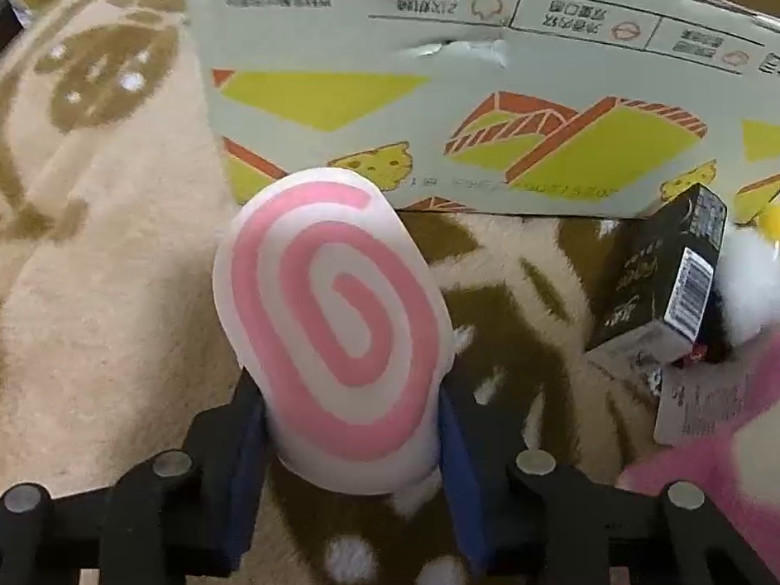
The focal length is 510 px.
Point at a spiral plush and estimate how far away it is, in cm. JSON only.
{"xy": [339, 333], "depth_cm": 10.9}
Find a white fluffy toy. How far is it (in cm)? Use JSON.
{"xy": [757, 291], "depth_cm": 14.2}
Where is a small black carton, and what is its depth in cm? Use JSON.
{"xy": [666, 291], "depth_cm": 13.8}
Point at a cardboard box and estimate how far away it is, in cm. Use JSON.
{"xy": [525, 93], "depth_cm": 13.7}
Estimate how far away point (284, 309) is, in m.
0.11
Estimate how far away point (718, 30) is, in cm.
10.7
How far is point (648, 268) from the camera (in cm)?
15.8
